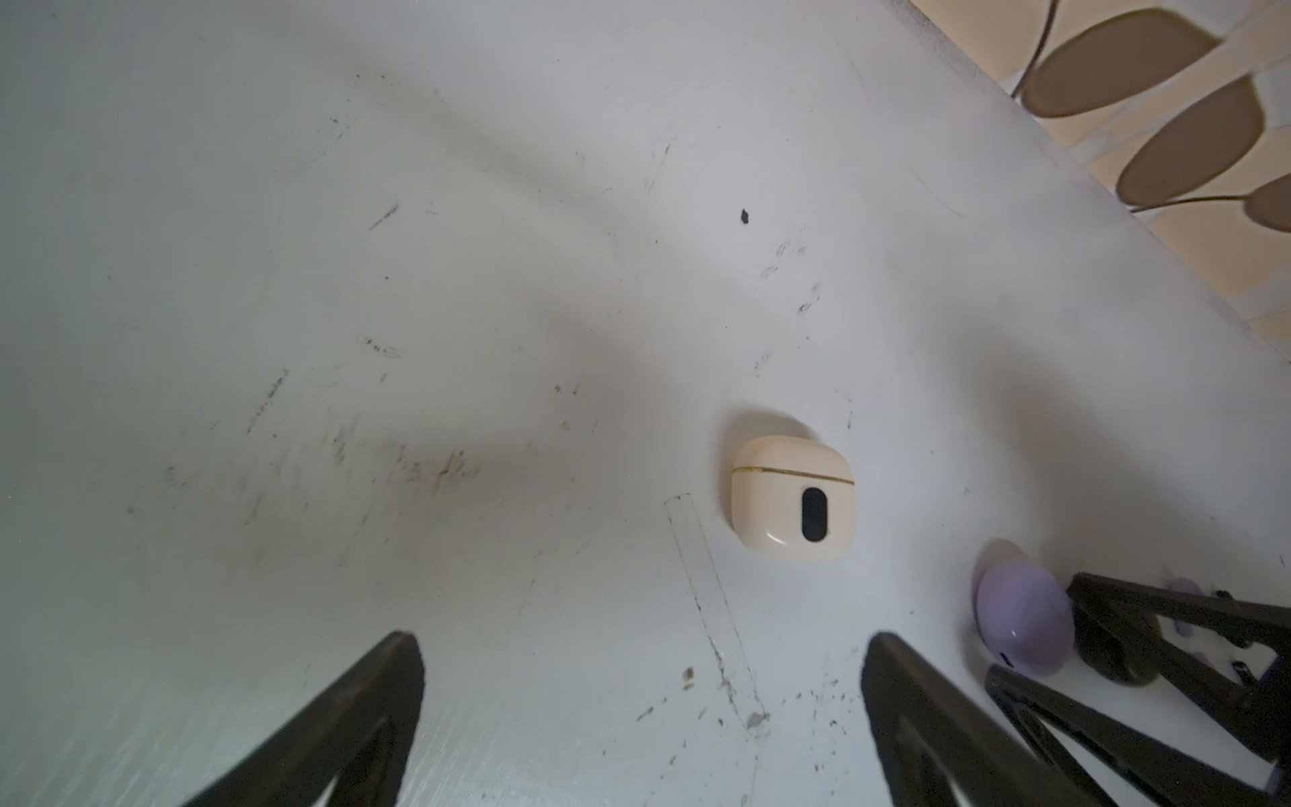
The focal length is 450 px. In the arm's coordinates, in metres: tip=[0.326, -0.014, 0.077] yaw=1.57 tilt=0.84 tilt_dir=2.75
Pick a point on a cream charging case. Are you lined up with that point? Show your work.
Cream charging case: pixel (790, 499)
Going straight down, the gripper lands at: (564, 620)
Gap right in the picture ≈ 0.078 m
Gap up in the picture ≈ 0.038 m
Picture right, in the arm's axes = (cos(yaw), sin(yaw)) = (cos(1.57), sin(1.57)) = (0.001, 1.000)
Picture up, in the arm's axes = (-sin(yaw), cos(yaw)) = (-1.000, 0.001)
Move = gap right * picture right + gap up * picture up = 0.078 * (0.001, 1.000) + 0.038 * (-1.000, 0.001) = (-0.038, 0.078) m
Target = tip + move = (0.326, -0.014) + (-0.038, 0.078) = (0.288, 0.064) m
Length of the move = sqrt((-0.038)^2 + 0.078^2) = 0.087 m
Lined up (within 0.02 m)? 0.087 >= 0.02, so no
